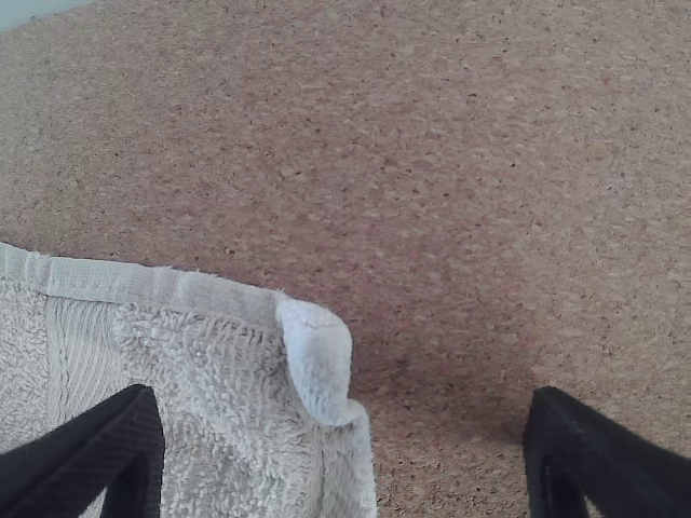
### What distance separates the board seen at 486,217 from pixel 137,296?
3.0 inches

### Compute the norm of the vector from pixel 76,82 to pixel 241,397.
3.8 inches

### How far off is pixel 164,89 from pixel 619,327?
4.4 inches

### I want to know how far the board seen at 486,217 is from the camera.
4.3 inches

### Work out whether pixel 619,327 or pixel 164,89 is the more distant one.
pixel 164,89

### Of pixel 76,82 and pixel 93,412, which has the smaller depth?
pixel 93,412

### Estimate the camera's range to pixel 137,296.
4.9 inches

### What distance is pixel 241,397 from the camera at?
4.4 inches

